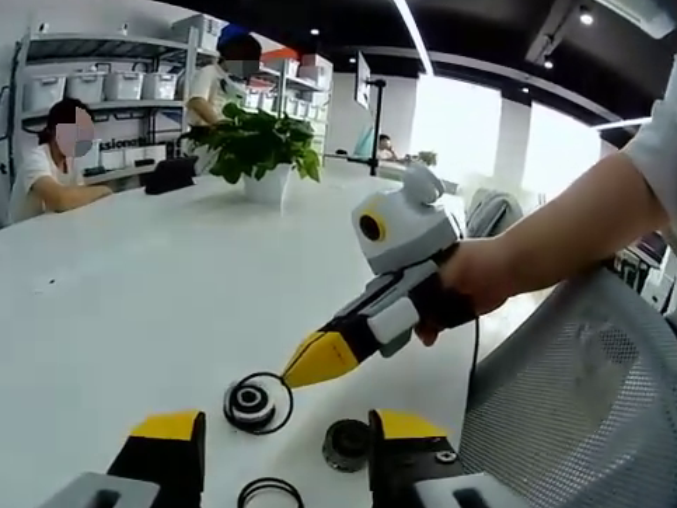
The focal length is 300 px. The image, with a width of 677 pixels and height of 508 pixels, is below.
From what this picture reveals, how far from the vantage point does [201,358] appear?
0.857 ft

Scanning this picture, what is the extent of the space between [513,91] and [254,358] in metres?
5.97

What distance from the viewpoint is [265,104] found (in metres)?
3.24

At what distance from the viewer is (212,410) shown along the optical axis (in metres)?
0.21

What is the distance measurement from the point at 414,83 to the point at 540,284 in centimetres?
576.6

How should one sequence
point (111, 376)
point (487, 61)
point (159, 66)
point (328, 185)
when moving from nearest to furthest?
point (111, 376) < point (328, 185) < point (159, 66) < point (487, 61)

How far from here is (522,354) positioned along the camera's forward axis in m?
0.27

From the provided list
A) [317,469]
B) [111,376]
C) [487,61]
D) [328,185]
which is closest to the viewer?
[317,469]

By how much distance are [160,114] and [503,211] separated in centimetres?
297.8

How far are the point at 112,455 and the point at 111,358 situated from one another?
12.0cm

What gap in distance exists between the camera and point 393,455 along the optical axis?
0.07m

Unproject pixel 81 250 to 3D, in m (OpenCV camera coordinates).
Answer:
(-0.506, -0.020, 0.428)

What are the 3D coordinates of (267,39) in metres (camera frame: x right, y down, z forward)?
(-0.918, -3.209, 3.474)

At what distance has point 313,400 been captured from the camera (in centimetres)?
24.2

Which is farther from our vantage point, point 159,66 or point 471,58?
point 471,58

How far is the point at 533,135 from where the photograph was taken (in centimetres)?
421.7

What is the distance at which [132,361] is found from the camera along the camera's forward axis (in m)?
0.23

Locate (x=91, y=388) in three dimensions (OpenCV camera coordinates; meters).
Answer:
(-0.226, 0.122, 0.183)

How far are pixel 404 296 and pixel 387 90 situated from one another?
231.84 inches

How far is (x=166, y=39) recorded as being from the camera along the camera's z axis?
1.77 metres

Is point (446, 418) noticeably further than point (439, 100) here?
No

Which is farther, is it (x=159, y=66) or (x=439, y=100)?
(x=439, y=100)

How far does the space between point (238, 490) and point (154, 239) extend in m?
0.53
